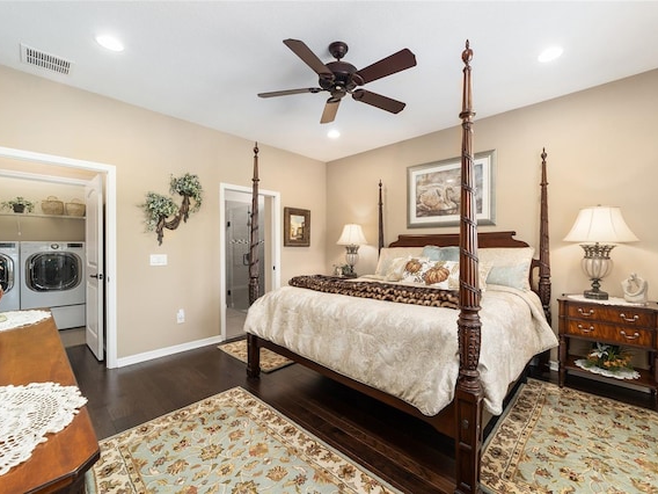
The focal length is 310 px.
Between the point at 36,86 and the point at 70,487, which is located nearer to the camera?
the point at 70,487

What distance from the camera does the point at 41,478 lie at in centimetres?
58

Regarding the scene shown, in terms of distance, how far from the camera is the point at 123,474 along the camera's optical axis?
1706mm

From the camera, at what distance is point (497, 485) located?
155cm

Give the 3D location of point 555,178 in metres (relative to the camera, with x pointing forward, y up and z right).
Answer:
(2.98, 0.69, 2.27)

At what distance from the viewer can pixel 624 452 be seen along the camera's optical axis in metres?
1.76

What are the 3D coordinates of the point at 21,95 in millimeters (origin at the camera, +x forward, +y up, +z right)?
(2694, 1289, -2616)

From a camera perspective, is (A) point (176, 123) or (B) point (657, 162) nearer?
(B) point (657, 162)

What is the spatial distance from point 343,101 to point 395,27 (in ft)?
3.75

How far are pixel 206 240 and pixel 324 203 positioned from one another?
2.19 m

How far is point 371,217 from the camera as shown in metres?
4.67

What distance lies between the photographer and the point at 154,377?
293cm

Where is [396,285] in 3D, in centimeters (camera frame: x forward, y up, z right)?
(256, -33, 58)

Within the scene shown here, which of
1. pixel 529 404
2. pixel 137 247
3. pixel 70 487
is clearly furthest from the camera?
pixel 137 247

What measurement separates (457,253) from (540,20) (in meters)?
2.02

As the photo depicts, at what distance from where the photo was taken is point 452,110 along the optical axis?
10.9 feet

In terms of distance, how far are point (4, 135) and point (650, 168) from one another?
5.41 metres

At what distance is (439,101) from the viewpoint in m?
3.11

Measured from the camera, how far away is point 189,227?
146 inches

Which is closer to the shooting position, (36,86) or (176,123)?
(36,86)

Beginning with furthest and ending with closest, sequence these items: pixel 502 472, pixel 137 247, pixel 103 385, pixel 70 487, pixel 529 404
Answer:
pixel 137 247, pixel 103 385, pixel 529 404, pixel 502 472, pixel 70 487

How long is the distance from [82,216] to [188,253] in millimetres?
2587

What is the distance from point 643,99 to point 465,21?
1.88m
